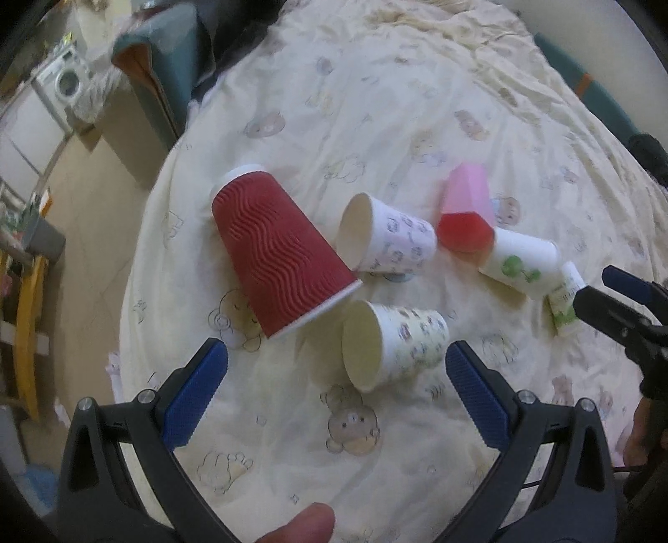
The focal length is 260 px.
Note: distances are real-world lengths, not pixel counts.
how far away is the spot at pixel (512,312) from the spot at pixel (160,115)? 566 millimeters
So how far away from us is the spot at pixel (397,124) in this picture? Estimated at 327 millimeters.
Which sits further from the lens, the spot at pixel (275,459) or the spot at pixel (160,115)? I'd go with the spot at pixel (160,115).
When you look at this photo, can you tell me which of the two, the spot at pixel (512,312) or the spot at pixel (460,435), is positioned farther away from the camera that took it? The spot at pixel (512,312) is the more distant one.
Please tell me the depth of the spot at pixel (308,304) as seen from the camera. Close to 159 millimeters.
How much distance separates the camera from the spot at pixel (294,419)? I'd say 195 millimeters.
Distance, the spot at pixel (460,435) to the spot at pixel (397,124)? My estimate is 401 millimeters.
